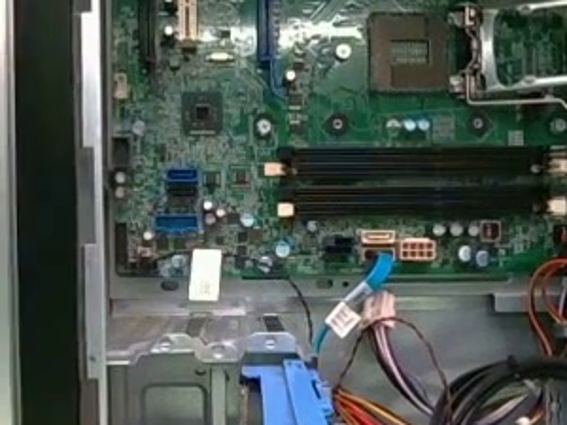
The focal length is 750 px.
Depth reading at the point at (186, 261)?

15.3 in.

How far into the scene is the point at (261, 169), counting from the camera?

15.6 in.

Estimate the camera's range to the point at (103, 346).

9.6 in.

